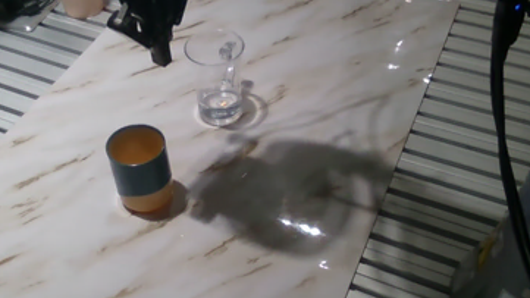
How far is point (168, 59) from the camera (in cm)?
83.9
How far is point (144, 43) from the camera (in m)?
0.779
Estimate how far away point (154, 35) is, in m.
0.790
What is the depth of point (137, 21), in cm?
79.0
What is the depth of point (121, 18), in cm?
74.1
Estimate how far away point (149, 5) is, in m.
0.755
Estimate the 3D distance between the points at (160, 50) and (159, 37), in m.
0.021
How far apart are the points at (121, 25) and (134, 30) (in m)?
0.020
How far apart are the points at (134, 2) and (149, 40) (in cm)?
5.6
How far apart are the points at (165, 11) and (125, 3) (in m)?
0.058
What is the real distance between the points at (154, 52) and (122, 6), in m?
0.081
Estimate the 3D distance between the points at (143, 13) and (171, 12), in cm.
4.2
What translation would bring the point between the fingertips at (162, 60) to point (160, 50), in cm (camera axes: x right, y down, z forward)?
0.2, -0.7, -2.8
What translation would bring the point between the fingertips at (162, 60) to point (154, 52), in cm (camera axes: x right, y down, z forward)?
-0.5, -0.4, -3.1
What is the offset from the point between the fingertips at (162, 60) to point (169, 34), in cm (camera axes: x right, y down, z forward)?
1.3, -2.6, -3.0
